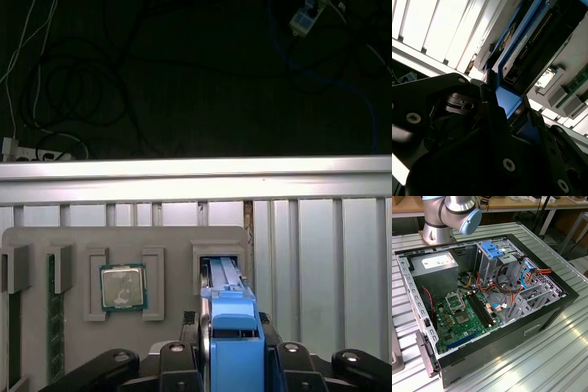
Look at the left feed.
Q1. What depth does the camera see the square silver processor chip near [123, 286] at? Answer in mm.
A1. 259 mm.

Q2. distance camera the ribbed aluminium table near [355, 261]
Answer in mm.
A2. 287 mm.

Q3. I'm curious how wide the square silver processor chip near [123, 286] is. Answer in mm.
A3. 36 mm.

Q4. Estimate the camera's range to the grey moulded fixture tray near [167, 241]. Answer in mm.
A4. 273 mm.

